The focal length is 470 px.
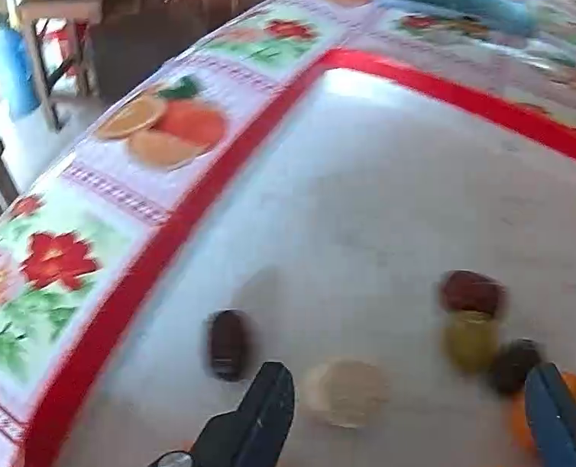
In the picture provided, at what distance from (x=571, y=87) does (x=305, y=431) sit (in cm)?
35.2

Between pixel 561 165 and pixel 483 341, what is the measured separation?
15.4 cm

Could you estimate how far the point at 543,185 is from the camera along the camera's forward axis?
25.0cm

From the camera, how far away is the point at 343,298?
20.1 centimetres

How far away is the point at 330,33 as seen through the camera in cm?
35.4

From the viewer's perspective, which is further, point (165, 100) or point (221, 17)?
point (221, 17)

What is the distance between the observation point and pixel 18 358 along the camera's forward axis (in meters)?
0.177

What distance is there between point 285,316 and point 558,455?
0.132 meters

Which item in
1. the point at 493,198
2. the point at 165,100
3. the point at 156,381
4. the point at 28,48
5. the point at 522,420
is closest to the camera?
the point at 522,420

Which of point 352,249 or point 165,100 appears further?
point 165,100

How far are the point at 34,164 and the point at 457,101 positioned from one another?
144.1 cm

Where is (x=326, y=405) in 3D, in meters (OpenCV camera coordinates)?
(0.011, 0.057, 0.149)

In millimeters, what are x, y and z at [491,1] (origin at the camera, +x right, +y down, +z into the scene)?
(198, -246, 415)

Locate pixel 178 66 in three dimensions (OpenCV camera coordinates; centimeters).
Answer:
(-8.2, -11.5, 31.2)

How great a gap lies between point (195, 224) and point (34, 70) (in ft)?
4.756

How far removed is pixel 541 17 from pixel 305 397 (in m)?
0.479

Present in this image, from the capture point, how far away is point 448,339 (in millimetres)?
173

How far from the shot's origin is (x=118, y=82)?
834mm

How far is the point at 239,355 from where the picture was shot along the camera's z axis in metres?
0.173

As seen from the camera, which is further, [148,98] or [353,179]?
[148,98]

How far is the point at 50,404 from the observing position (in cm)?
14.7

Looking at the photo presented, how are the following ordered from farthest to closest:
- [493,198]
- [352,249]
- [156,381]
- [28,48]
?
[28,48], [493,198], [352,249], [156,381]

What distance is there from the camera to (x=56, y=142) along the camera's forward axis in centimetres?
142.0
